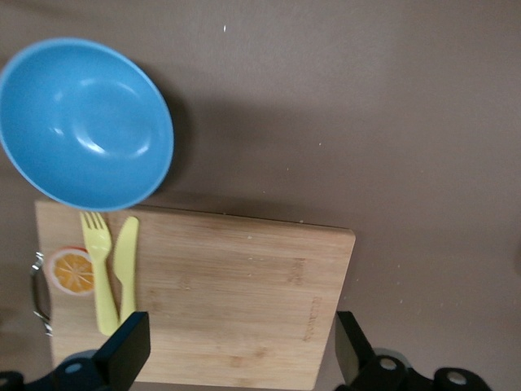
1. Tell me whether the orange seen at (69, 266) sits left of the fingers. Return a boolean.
True
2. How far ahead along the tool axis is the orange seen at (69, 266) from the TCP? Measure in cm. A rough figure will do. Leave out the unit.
16
